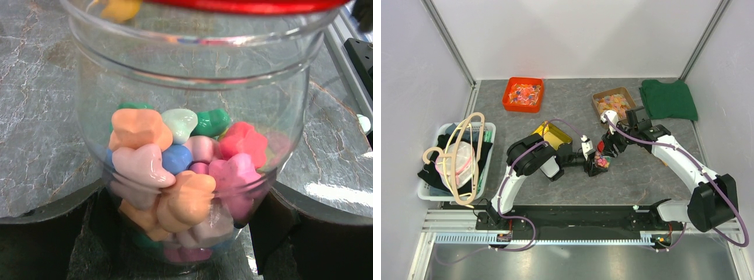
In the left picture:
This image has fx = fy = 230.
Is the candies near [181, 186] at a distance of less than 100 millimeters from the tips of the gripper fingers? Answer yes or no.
Yes.
